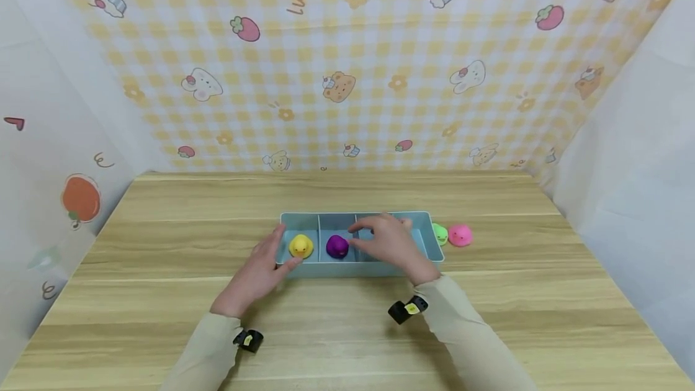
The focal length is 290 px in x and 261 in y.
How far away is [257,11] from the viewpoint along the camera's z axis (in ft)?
1.41

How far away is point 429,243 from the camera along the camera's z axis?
0.59m

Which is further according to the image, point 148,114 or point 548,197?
point 548,197

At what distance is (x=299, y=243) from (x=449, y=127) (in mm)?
430

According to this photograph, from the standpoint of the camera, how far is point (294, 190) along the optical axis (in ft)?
2.25

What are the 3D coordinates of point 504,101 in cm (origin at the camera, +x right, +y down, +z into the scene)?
(32.5, -21.8, 61.0)

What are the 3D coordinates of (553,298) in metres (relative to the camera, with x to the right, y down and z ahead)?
(0.365, 0.202, 0.544)

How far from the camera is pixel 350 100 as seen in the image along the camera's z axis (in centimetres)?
57.8

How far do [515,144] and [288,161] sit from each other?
54.8 centimetres

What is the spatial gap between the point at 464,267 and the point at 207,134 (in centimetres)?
61.0

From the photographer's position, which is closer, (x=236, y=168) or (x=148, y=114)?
(x=148, y=114)

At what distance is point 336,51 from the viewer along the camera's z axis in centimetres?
49.8

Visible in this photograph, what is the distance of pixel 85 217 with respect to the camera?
0.55 meters

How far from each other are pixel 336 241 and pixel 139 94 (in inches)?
19.36

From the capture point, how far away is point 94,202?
578 mm

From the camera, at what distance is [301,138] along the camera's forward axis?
0.64 metres

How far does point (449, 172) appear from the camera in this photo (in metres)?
0.75

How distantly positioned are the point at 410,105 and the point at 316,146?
22.8 cm

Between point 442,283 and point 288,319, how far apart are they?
25.8 cm

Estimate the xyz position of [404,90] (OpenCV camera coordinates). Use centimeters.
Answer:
(11.3, -23.3, 57.5)

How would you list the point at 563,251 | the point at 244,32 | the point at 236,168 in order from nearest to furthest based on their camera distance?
1. the point at 244,32
2. the point at 563,251
3. the point at 236,168

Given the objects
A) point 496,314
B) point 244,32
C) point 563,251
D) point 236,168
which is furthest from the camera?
point 236,168
